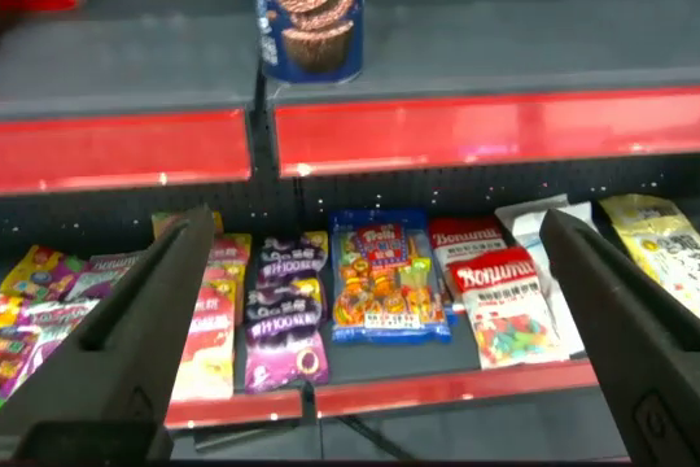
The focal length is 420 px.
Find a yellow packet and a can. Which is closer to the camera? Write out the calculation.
Yellow packet: pixel (666, 247), depth ≈ 68.7 cm
Can: pixel (310, 27), depth ≈ 23.2 cm
Comparison: 23.2 < 68.7
Answer: can
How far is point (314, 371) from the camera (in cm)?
55.5
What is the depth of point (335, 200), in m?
0.712
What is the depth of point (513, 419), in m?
0.938
